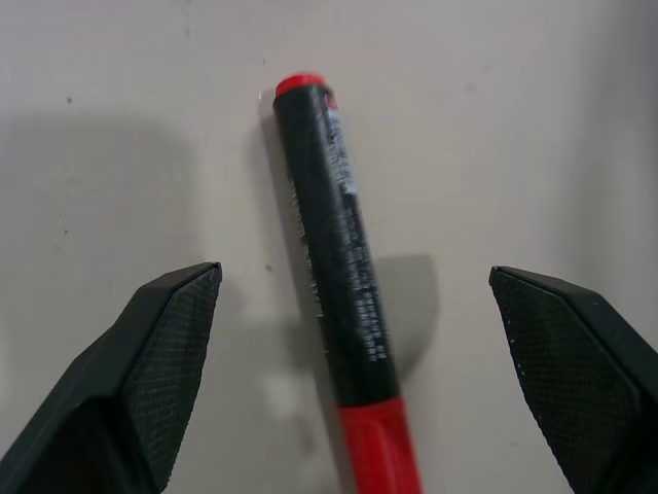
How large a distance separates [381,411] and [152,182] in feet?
0.296

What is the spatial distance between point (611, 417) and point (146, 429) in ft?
0.240

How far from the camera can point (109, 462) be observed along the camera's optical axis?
61mm

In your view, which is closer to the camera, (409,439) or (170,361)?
(170,361)

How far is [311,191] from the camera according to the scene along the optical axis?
0.111 meters

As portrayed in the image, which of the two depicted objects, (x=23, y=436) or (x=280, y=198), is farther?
(x=280, y=198)

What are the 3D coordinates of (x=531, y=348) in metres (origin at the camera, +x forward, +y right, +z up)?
(0.085, 0.042, -0.021)

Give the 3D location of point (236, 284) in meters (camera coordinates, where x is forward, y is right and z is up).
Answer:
(0.118, -0.026, -0.010)

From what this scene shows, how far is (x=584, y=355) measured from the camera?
68mm

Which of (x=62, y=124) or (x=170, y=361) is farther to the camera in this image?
(x=62, y=124)

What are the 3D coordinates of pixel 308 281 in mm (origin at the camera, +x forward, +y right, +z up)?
(120, -6, -10)

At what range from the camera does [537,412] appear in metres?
0.082

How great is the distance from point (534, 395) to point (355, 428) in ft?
0.150

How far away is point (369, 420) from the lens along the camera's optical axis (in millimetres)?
105

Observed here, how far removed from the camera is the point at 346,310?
0.353 feet

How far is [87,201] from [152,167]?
2.0cm

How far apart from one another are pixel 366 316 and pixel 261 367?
1.33 inches

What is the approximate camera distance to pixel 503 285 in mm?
96

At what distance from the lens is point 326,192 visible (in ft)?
0.361

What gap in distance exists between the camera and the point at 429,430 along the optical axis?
0.386 feet

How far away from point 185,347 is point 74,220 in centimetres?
6.2
